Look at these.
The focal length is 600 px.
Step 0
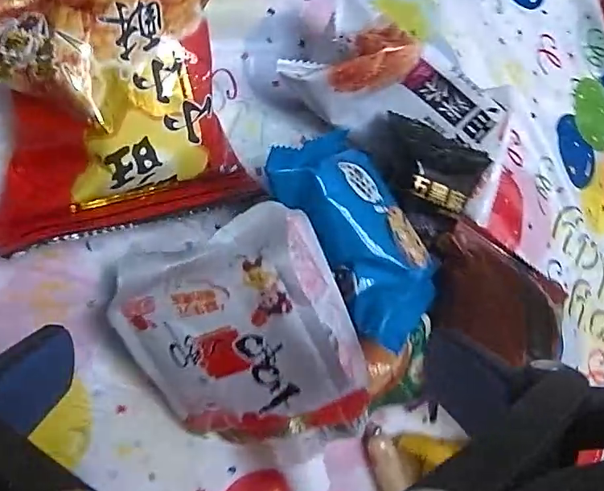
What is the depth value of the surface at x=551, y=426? 8.1cm.
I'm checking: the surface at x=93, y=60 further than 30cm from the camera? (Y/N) N.
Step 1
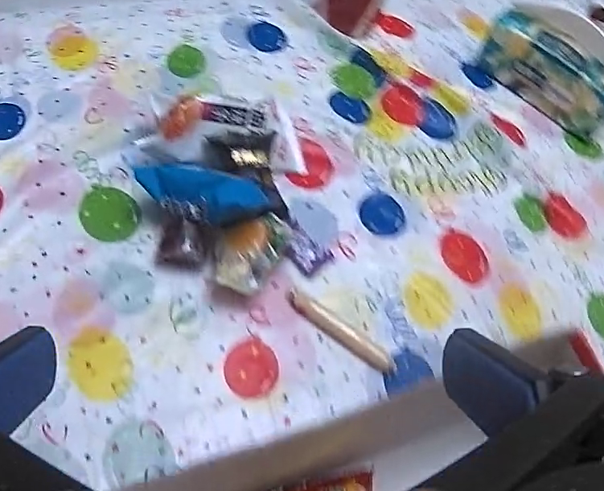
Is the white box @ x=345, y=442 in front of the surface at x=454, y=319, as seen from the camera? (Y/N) Y.
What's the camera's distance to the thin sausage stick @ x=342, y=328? 40.7cm.
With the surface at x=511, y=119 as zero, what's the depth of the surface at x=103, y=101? -10.8cm.
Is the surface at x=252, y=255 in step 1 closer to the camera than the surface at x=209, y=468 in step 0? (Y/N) N.
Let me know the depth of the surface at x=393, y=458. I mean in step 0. 25.5cm.
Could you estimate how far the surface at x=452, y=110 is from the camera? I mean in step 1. 57.1cm.
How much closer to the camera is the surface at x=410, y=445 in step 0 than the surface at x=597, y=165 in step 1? 32.9cm.
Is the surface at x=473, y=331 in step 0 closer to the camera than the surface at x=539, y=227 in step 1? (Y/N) Y.
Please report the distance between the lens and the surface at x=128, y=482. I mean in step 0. 21.3cm.
